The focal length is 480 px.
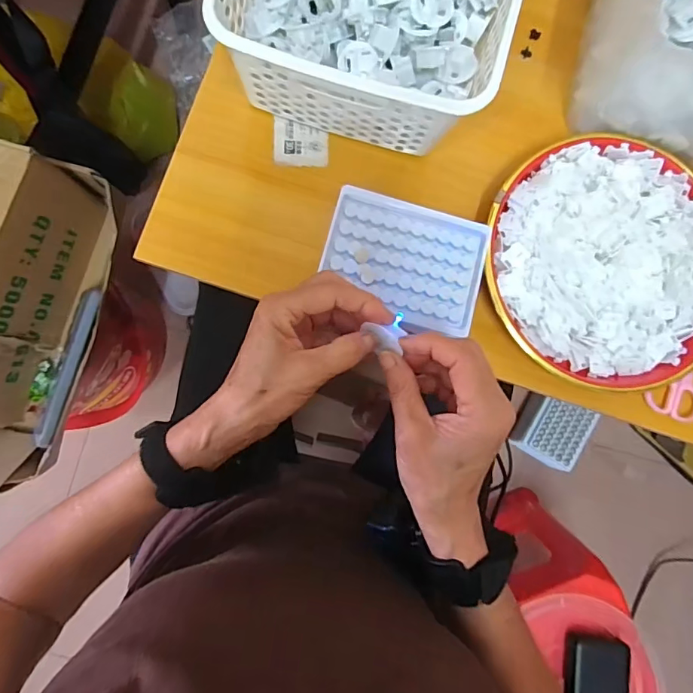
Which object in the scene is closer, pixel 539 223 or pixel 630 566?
pixel 539 223

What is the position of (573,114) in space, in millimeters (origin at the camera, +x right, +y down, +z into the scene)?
(209, -216, 435)

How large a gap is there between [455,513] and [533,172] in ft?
0.970

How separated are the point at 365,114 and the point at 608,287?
0.821ft

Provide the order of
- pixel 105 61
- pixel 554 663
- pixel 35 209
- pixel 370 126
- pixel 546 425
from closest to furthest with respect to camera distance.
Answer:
pixel 370 126 → pixel 35 209 → pixel 554 663 → pixel 105 61 → pixel 546 425

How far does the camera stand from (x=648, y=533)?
95.3 cm

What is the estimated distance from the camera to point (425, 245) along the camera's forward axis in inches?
15.54

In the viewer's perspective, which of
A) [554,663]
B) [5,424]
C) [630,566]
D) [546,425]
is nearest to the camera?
[5,424]

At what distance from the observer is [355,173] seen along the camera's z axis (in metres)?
0.422

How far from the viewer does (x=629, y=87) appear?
0.384 meters

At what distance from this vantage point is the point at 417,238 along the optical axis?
0.394 m

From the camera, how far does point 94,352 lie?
0.613 m

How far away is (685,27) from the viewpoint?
0.381 metres

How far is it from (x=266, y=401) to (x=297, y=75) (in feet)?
0.744

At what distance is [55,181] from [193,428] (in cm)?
32.0

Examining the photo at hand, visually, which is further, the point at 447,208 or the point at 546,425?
the point at 546,425

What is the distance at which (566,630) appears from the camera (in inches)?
25.68

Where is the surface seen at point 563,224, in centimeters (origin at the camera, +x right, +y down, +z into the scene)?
(18.0, -10.4, 39.8)

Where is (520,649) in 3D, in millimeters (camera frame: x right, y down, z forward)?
(109, 189, 320)

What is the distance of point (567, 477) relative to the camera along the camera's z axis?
0.954 meters

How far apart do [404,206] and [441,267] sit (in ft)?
0.197

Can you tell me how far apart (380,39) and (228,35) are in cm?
12.1
